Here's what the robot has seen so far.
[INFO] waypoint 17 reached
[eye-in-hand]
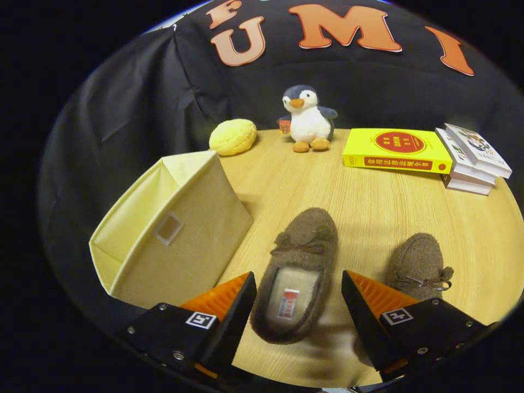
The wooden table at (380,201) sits 288 millimetres from the camera.
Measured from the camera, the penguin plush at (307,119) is 439 millimetres away.
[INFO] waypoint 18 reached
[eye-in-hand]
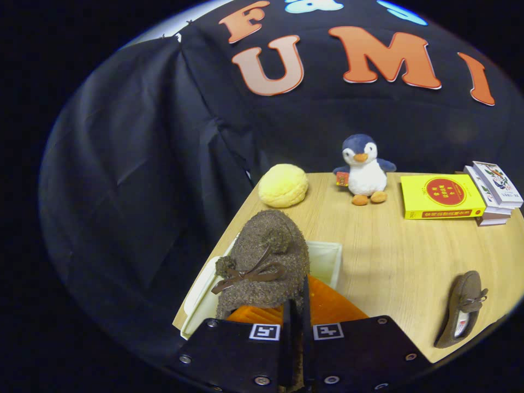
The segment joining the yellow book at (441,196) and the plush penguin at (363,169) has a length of 255 millimetres.
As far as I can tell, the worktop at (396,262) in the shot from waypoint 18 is 294 millimetres from the camera.
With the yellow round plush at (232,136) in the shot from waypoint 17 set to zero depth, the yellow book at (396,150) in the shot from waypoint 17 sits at -237 millimetres.
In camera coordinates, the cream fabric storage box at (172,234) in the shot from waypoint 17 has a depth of 195 millimetres.
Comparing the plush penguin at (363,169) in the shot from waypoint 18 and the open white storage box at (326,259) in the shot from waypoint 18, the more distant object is the plush penguin.
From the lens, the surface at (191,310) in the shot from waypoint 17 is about 73 millimetres away.
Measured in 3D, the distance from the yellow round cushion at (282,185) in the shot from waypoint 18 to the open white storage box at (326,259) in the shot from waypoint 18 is 340 millimetres.
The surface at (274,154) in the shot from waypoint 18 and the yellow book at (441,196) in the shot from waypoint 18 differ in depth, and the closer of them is the yellow book at (441,196) in the shot from waypoint 18.
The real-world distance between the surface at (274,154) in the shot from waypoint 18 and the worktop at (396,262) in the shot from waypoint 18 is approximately 794 millimetres.
